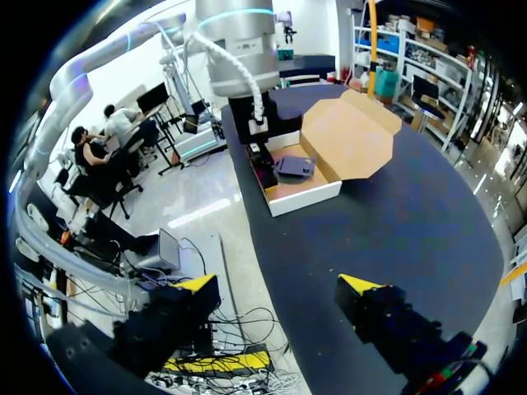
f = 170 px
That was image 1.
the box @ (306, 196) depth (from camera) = 12.2 inches
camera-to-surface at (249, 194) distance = 14.5 inches
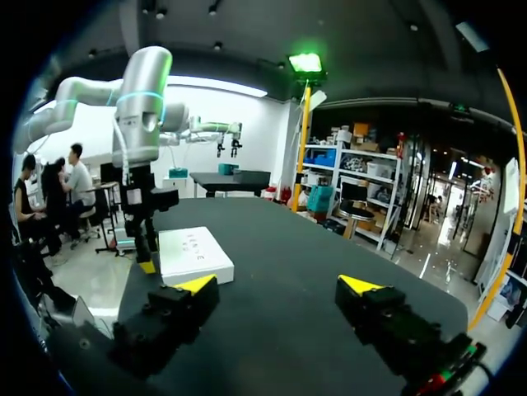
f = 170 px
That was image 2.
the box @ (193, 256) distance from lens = 12.6 inches
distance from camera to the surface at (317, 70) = 36.3 inches
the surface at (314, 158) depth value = 143.7 inches
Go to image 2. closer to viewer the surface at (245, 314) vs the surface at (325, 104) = The surface at (245, 314)
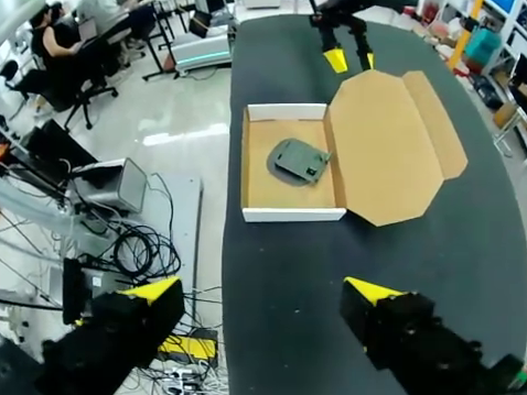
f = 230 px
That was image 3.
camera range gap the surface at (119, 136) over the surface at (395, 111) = 45.3 inches
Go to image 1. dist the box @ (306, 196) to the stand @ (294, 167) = 3.4 inches
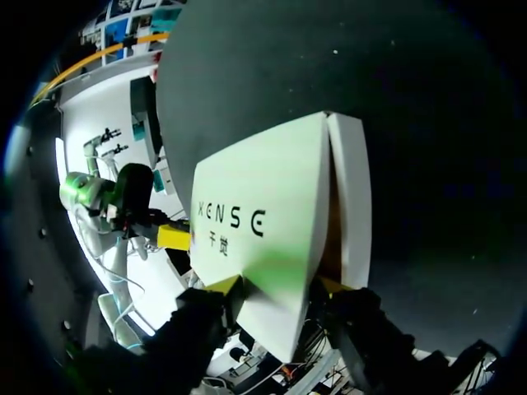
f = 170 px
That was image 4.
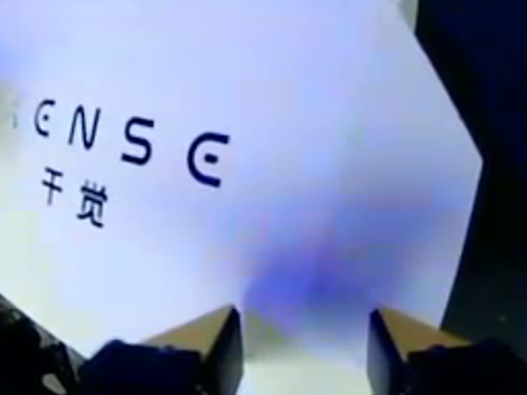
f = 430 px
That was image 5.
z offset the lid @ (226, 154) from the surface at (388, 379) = 1.1 inches
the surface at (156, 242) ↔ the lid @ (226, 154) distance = 1.4 inches
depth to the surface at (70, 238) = 5.8 inches
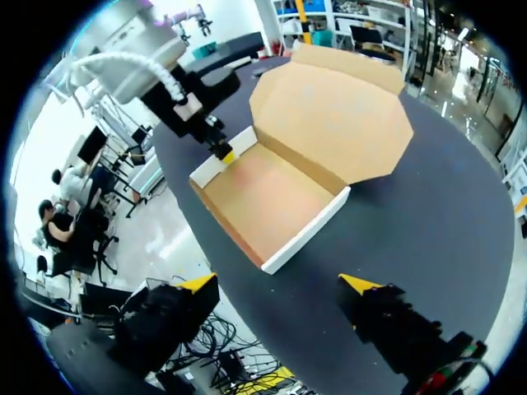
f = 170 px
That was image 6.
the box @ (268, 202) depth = 10.0 inches
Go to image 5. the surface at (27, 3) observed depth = 6.5 inches
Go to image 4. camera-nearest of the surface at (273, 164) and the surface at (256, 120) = The surface at (273, 164)
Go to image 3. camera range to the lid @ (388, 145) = 11.5 inches
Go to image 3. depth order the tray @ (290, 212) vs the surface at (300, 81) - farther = The surface at (300, 81)
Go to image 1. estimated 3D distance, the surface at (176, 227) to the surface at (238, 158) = 44.7 inches
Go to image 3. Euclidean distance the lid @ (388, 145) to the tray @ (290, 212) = 6.8 inches
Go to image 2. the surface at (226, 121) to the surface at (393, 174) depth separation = 31.2 inches
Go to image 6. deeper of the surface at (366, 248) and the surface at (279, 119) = The surface at (279, 119)
